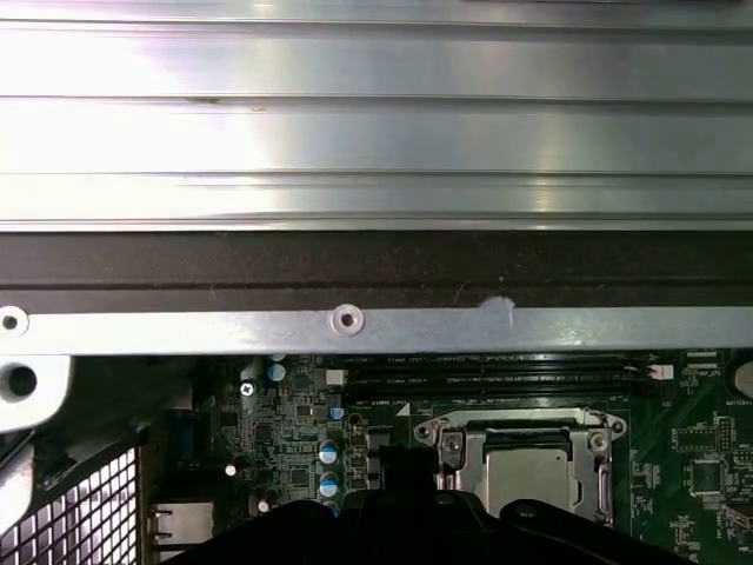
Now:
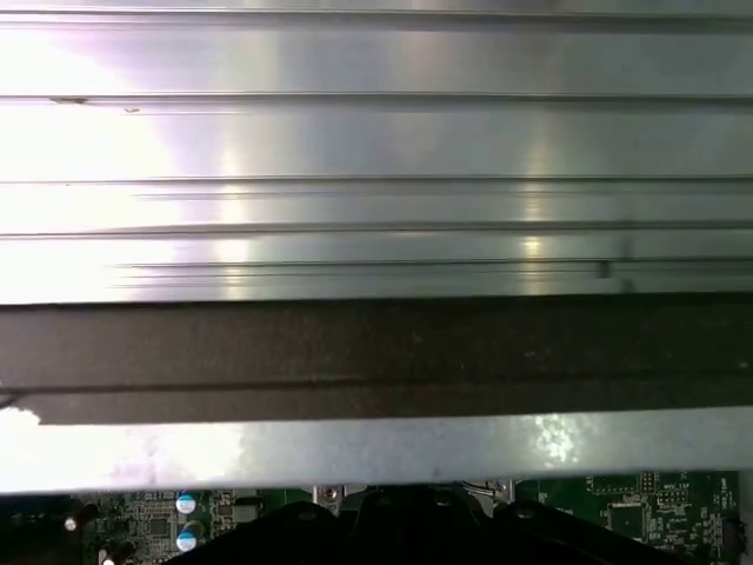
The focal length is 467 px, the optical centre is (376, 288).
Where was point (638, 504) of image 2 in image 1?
[717, 461]
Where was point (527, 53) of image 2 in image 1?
[613, 63]
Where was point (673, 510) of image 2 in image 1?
[748, 466]
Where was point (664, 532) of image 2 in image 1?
[739, 486]
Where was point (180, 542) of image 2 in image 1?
[322, 488]
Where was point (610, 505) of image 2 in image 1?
[692, 461]
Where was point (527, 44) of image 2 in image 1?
[613, 54]
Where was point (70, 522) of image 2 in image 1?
[230, 468]
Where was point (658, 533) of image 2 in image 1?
[734, 487]
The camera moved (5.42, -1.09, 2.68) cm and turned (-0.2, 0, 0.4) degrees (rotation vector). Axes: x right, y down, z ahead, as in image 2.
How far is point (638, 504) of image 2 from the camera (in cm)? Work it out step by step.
In image 1: (717, 461)
Lens distortion: small
Without the rotation = (717, 461) rotated by (0.2, 0, -0.4) degrees = (718, 457)
Parallax in x = 718 - 638 = 80 px
Pixels from centre = 718 - 376 = 342 px
Depth = (focal length × move right - pixels from centre × move ahead) / parallax = (467 × 5.42 - 342 × 2.68) / 80 = (2531.14 - 916.56) / 80 = 1614.58 / 80 = 20.2 cm
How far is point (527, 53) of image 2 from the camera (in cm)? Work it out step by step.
In image 1: (613, 63)
Lens distortion: small
Without the rotation = (613, 63) rotated by (0.2, 0, -0.4) degrees = (612, 59)
Parallax in x = 612 - 527 = 85 px
Pixels from centre = 612 - 376 = 236 px
Depth = (focal length × move right - pixels from centre × move ahead) / parallax = (467 × 5.42 - 236 × 2.68) / 85 = (2531.14 - 632.48) / 85 = 1898.66 / 85 = 22.3 cm
